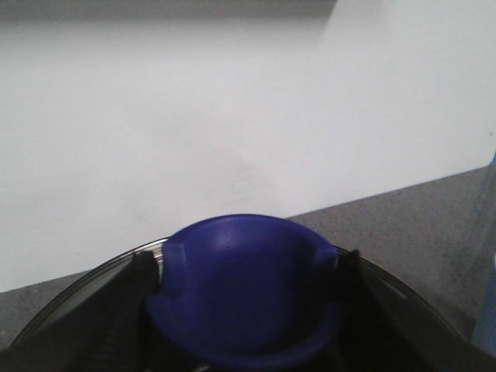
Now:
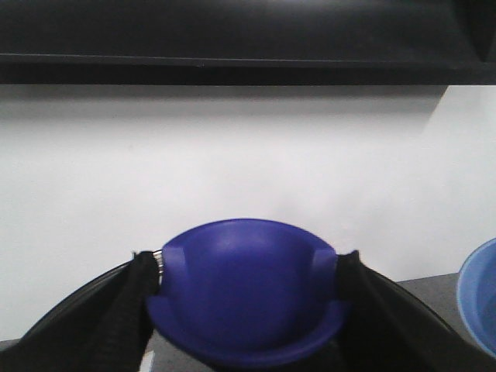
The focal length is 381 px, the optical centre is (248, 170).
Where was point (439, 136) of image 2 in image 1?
[338, 50]
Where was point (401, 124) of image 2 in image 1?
[296, 35]
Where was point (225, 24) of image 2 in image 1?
out of view
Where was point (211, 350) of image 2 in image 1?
on the gripper
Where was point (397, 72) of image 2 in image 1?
out of view
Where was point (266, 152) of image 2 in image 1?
[134, 72]
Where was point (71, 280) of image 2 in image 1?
out of view
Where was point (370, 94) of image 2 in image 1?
out of view
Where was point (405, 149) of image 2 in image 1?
[303, 65]
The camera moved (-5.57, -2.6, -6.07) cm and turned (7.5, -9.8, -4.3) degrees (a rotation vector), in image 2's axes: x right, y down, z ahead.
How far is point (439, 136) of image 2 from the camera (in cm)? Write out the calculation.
In image 1: (338, 50)
Lens distortion: small
Without the rotation = (338, 50) rotated by (-7.5, 9.8, 4.3) degrees = (414, 107)
Shift in y = 107 - 136 = -29 px
Pixels from centre = 107 - 170 = -63 px
Depth = (focal length * move down - pixels from centre * move ahead) / shift = (381 * (-2.6) - (-63) * (-6.07)) / (-29) = (-990.6 - 382.41) / (-29) = -1373.01 / (-29) = 47.3 cm
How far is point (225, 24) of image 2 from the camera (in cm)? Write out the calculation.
In image 1: out of view, so can't triangulate
Depth by eye: about 32.2 cm
